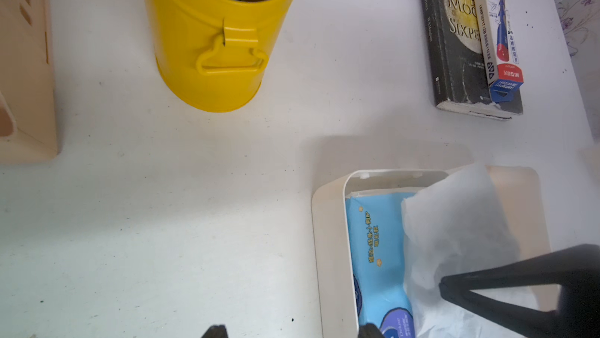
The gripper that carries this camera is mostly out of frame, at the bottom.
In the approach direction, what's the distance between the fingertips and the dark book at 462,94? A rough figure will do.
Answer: approximately 28 centimeters
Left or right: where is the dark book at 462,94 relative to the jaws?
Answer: right
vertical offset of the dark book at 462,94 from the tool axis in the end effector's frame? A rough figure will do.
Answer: up by 5 centimeters
